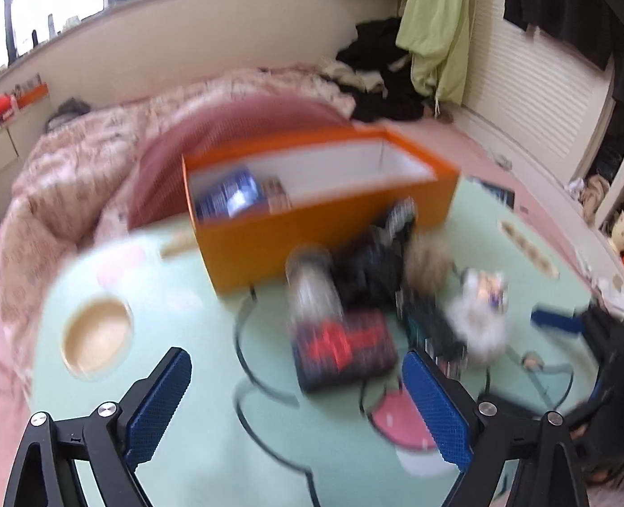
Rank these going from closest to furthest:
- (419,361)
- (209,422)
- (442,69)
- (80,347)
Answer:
(419,361) → (209,422) → (80,347) → (442,69)

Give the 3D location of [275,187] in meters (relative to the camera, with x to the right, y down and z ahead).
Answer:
(-0.037, -0.069, 0.281)

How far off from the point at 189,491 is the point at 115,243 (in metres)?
0.261

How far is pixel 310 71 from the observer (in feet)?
3.756

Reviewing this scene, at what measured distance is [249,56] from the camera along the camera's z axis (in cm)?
107.9

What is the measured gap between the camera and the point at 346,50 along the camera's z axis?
1085mm

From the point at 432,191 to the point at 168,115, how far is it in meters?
0.889

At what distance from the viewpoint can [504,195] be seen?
55.5cm

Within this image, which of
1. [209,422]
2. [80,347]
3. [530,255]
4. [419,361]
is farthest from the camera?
[530,255]

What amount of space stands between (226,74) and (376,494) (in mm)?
1320

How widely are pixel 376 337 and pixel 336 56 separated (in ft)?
4.747

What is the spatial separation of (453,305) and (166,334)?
20.8 cm

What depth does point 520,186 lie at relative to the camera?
0.718 m

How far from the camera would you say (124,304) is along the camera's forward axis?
19.4 cm

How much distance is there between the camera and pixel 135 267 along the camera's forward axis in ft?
0.742

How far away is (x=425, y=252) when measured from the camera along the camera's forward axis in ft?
0.595

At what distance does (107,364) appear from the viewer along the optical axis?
0.506 feet

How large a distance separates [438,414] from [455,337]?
0.097m

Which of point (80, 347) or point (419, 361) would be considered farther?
point (80, 347)

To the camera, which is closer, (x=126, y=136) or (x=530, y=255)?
(x=530, y=255)

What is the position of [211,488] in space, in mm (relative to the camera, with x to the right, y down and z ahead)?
(-54, 130, 104)

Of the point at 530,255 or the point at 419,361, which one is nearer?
the point at 419,361

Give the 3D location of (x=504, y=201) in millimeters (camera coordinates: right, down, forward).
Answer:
(479, -137, 556)
